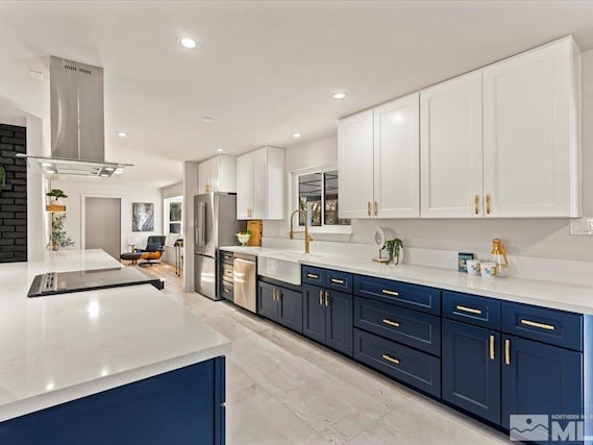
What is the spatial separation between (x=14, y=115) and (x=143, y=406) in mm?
3454

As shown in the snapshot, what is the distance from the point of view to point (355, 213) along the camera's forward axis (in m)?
3.15

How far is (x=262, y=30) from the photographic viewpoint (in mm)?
1798

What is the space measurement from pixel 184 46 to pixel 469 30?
1.66 metres

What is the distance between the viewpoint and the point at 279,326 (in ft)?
12.5

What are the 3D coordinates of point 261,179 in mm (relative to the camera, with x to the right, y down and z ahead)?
(-524, -623, 4635)

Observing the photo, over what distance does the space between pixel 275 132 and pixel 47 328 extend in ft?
10.2

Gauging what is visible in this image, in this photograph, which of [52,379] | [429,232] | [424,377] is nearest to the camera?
[52,379]

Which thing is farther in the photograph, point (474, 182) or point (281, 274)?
point (281, 274)

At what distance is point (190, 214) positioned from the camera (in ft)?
18.9

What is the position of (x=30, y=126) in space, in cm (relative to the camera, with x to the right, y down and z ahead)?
(-272, -98, 316)

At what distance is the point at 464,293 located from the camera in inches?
81.0

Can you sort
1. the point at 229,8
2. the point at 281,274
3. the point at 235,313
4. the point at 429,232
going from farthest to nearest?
the point at 235,313 → the point at 281,274 → the point at 429,232 → the point at 229,8

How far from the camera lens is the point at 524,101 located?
2064mm

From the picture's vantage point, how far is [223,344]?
1.10 meters

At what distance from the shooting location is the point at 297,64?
2186mm

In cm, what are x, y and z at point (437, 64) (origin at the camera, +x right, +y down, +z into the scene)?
(96, -108, 222)

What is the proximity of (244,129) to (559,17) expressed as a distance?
2.82m

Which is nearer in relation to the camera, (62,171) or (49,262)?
(62,171)

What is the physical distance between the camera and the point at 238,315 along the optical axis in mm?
4285

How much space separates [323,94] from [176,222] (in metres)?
7.92

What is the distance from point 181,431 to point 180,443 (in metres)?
0.04

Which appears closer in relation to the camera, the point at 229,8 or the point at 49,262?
the point at 229,8
